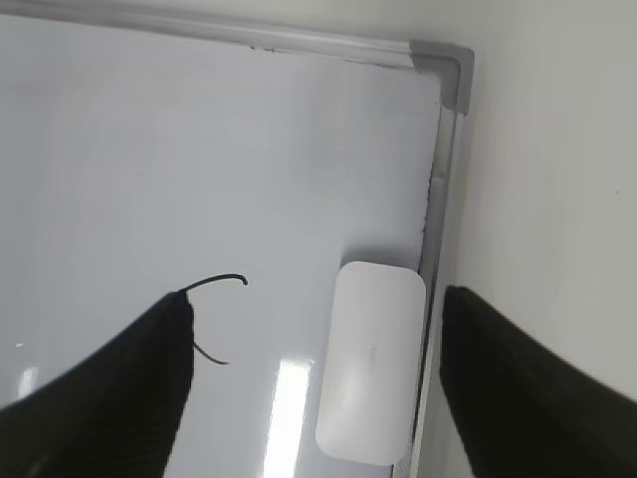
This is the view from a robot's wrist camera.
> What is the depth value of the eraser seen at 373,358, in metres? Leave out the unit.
0.359
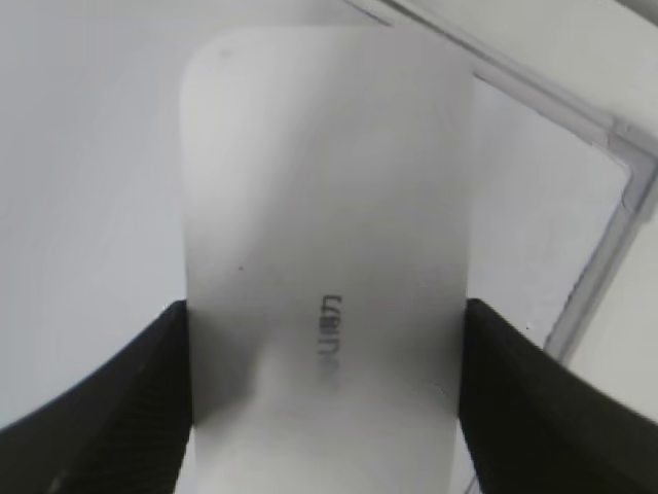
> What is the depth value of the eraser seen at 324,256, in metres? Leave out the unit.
0.105
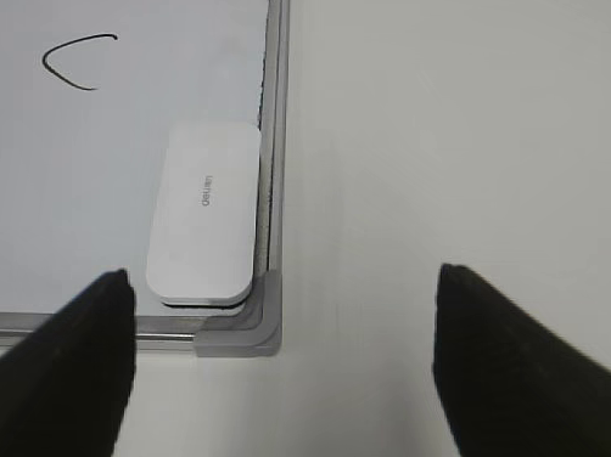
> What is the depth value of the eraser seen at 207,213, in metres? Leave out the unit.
0.357
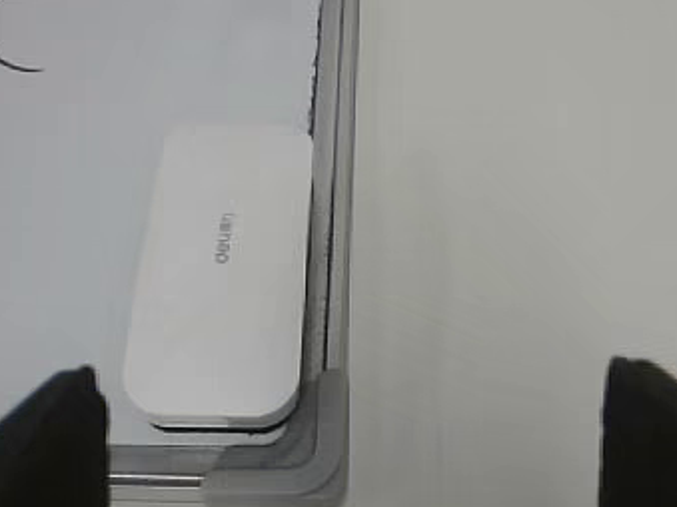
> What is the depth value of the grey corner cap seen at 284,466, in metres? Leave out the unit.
0.332
